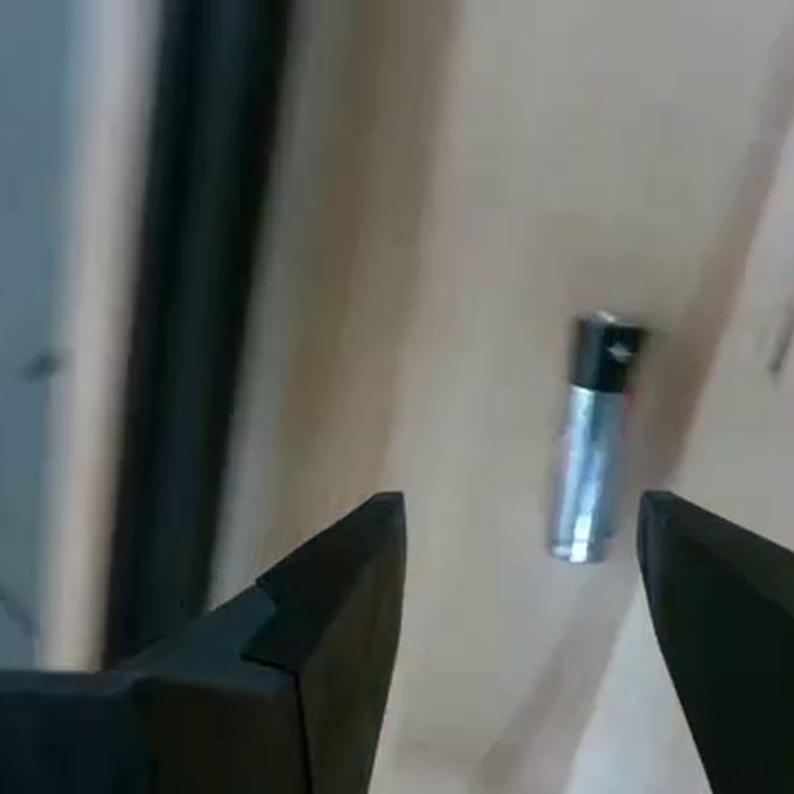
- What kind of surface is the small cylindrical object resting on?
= A light wood-look surface
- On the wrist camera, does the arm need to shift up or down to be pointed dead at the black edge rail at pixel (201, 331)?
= up
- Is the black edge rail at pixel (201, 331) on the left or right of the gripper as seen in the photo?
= left
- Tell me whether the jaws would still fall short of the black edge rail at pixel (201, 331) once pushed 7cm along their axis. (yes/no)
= no
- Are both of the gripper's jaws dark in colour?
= Yes, both are dark
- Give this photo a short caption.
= Gripper approaching a silver-and-black battery
